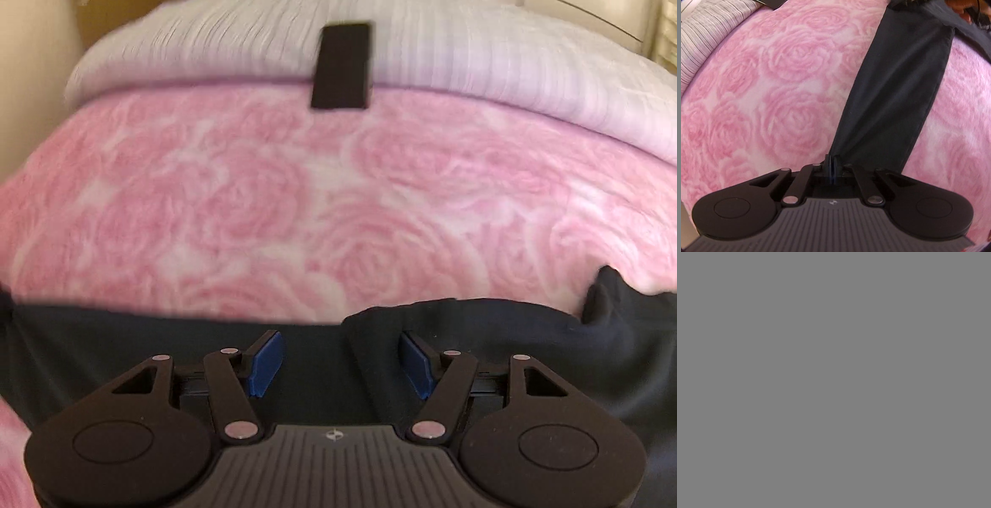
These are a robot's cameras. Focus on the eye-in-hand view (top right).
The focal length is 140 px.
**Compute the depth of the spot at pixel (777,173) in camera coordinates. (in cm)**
8.7

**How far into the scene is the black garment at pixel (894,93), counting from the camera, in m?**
0.134

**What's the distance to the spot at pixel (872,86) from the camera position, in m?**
0.135

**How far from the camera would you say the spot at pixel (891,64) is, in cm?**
13.6

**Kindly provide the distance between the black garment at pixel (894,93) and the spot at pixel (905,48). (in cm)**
6.3

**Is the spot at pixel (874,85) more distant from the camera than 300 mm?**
No.

